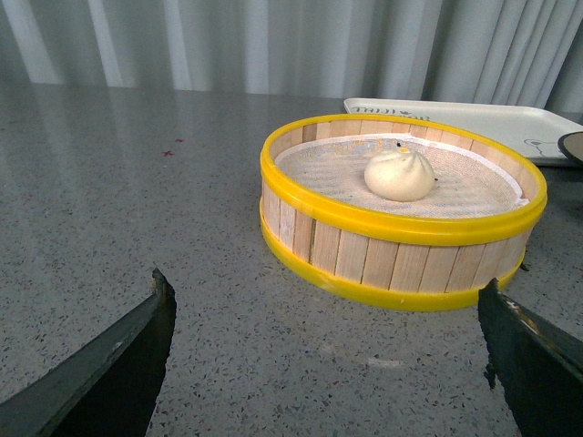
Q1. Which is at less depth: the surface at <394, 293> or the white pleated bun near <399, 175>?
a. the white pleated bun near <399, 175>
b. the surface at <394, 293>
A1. b.

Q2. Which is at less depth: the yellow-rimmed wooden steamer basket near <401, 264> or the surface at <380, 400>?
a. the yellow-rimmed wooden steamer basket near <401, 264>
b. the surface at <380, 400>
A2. b.

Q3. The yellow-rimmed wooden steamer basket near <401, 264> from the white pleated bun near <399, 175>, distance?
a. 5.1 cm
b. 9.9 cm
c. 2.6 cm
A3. b.

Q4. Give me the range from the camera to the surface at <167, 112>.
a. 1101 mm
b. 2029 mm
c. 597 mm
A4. c.

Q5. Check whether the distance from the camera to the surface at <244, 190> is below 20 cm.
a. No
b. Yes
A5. a.

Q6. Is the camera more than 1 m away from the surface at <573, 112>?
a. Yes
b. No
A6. b.

